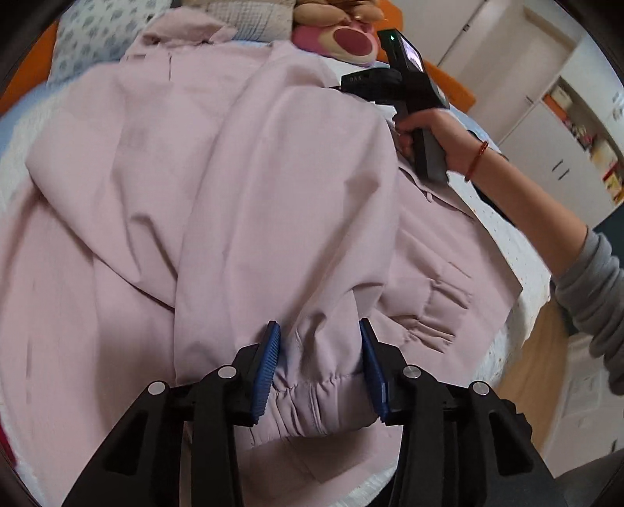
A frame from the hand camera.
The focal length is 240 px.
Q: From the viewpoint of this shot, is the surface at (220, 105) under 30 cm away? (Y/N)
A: Y.
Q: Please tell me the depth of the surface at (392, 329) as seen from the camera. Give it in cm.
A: 14.5 cm.
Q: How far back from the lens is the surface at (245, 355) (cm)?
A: 8.6 cm.
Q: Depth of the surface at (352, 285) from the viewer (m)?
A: 0.107 m.
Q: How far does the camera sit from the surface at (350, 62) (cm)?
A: 61.1 cm.
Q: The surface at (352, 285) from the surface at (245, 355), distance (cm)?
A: 5.5 cm.
